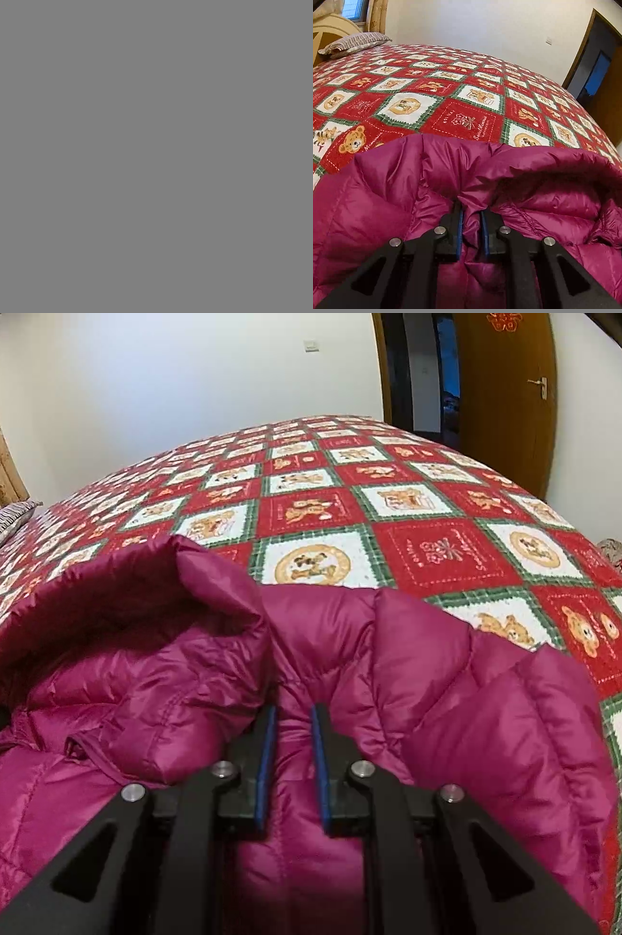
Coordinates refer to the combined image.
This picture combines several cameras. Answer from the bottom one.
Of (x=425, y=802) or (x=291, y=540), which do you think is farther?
(x=291, y=540)

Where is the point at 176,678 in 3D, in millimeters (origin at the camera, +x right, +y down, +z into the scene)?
(-49, 19, 97)

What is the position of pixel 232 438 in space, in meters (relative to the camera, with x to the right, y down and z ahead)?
(-0.226, -0.566, 0.739)

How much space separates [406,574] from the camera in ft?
0.594

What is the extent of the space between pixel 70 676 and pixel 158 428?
2.007 metres

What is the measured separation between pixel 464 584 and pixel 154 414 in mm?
2055

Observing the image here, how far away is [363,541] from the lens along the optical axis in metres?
0.214

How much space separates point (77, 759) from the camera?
8.5 centimetres

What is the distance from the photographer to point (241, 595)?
0.106 m

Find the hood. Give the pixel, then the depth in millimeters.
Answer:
(133, 609), 125 millimeters

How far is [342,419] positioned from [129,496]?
25.20 inches

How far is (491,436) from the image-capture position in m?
1.560

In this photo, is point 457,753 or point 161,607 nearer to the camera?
point 457,753

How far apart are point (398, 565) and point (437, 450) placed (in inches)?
15.18

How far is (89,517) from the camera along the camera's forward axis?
431mm

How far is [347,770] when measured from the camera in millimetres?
71

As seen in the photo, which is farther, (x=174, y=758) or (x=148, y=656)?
(x=148, y=656)

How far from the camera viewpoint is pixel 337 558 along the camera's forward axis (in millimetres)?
201
